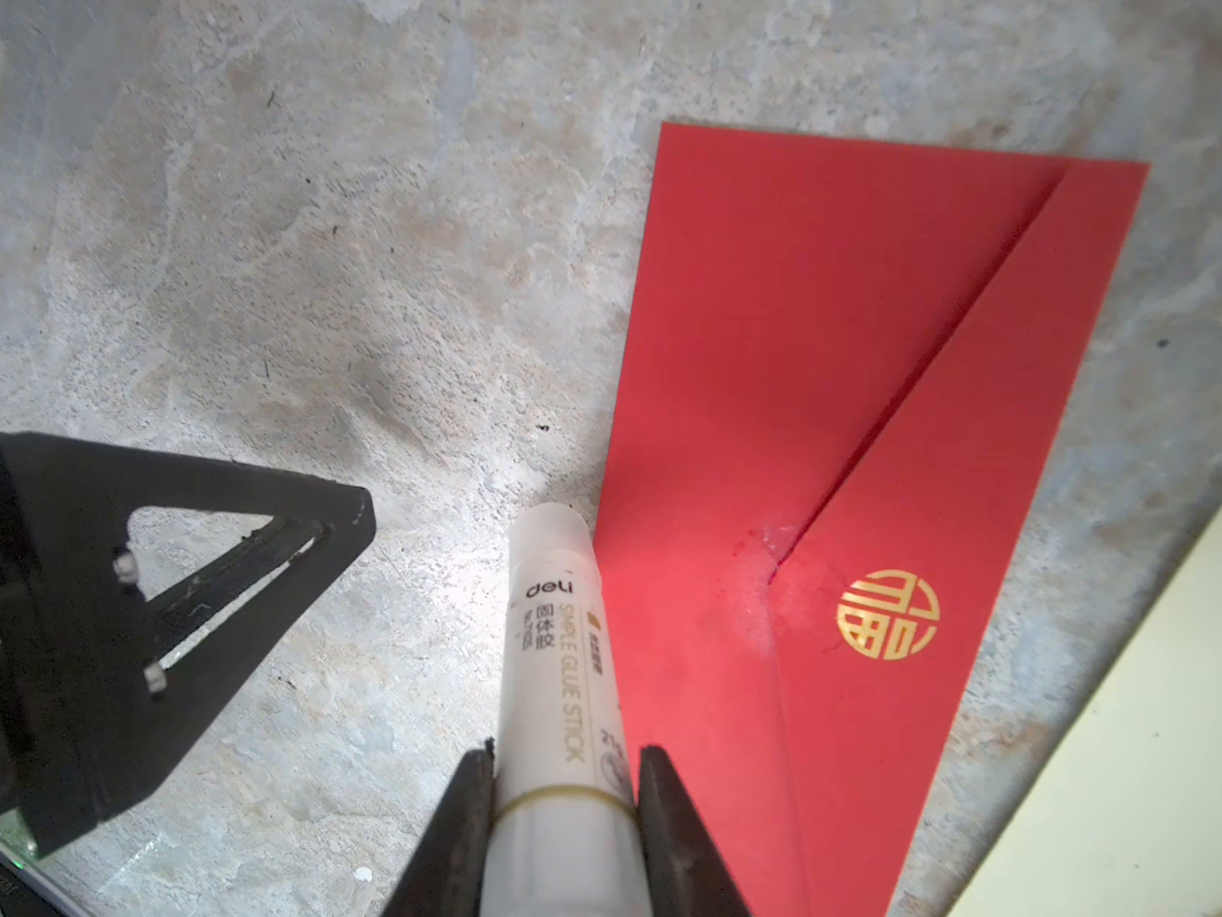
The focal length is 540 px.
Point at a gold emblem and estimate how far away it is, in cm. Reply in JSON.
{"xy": [885, 605], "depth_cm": 15.2}
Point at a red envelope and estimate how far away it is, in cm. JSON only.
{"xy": [869, 291], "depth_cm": 13.9}
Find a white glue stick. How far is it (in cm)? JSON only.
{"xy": [565, 848], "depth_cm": 7.2}
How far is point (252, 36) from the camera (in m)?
0.167
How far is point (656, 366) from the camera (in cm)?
15.5
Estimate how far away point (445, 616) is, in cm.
19.1
